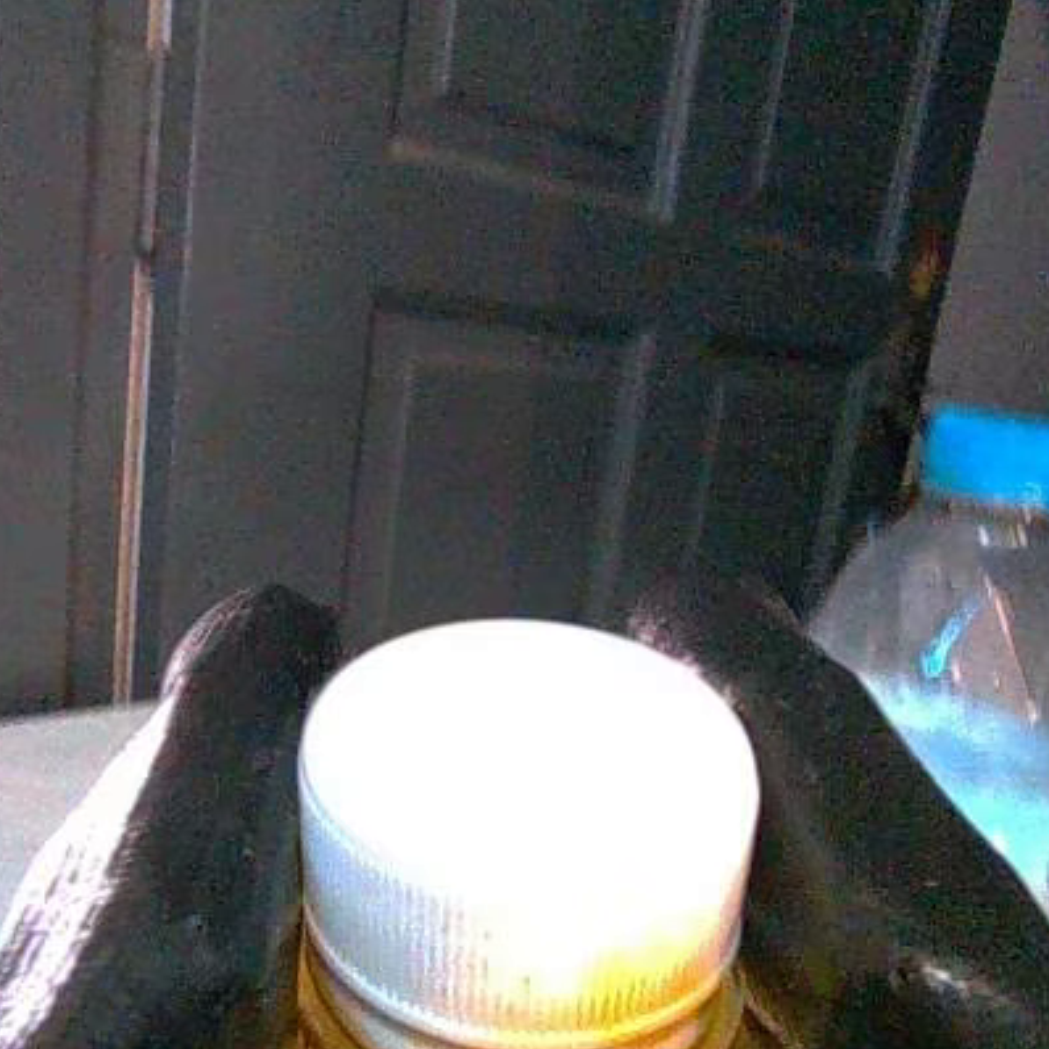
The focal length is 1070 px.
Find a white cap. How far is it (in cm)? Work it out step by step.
Position in the image: (528, 789)
Edges: (304, 839), (752, 839)
Span in the image = 752 − 304 = 448 px
Physical span ≈ 2.6 cm
Distance from the camera = focal length × physical span ÷ span in the image = 1070 × 2.6 ÷ 448 = 6.2 cm
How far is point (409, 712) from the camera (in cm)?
7.0
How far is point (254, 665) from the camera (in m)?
0.076
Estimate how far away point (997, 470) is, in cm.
21.6
